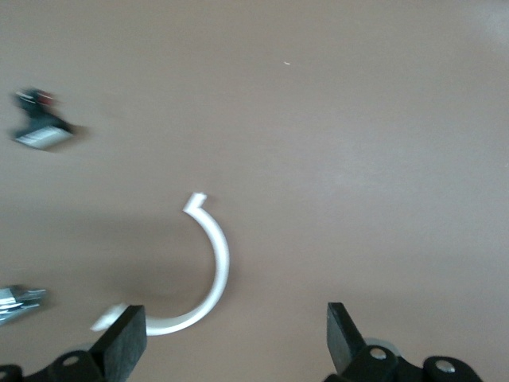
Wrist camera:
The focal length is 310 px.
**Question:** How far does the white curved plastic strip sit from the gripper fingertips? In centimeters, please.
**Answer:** The fingertips are 25.0 centimetres from the white curved plastic strip.

